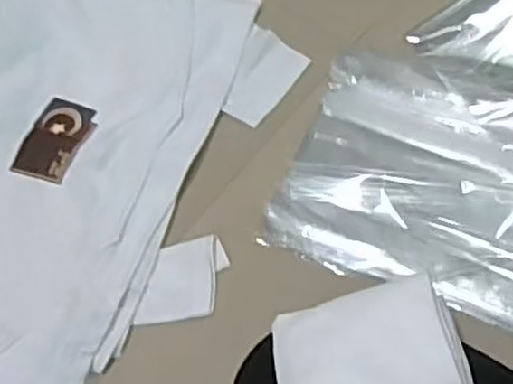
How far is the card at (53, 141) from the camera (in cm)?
75.9
